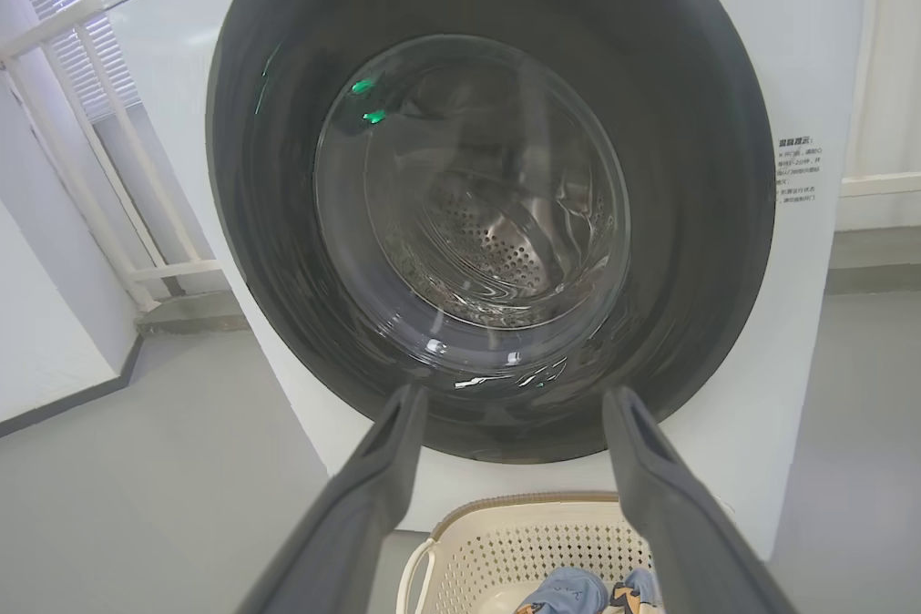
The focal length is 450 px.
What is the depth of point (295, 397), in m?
0.56
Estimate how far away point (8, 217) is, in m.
1.15
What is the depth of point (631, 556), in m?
0.52
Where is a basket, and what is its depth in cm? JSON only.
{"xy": [503, 554], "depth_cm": 55.6}
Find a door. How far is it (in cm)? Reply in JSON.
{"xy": [703, 226], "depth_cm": 31.2}
